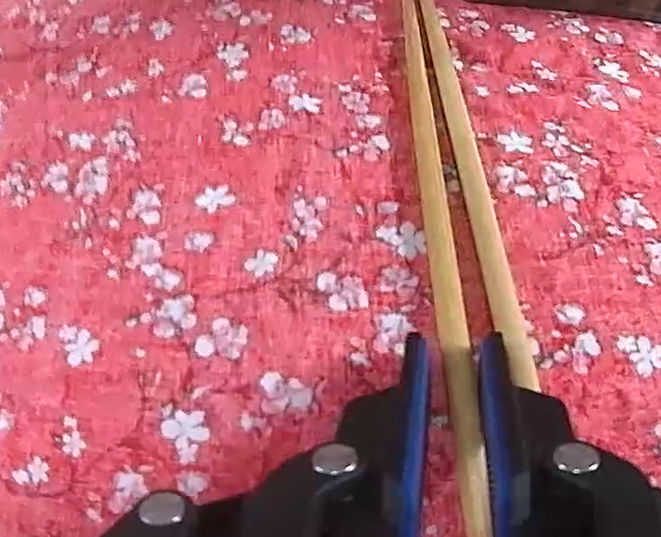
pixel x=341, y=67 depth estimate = 18 cm
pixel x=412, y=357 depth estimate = 11 cm
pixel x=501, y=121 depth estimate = 17 cm
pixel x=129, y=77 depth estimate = 19 cm
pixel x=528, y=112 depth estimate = 17 cm
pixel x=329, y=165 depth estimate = 16 cm
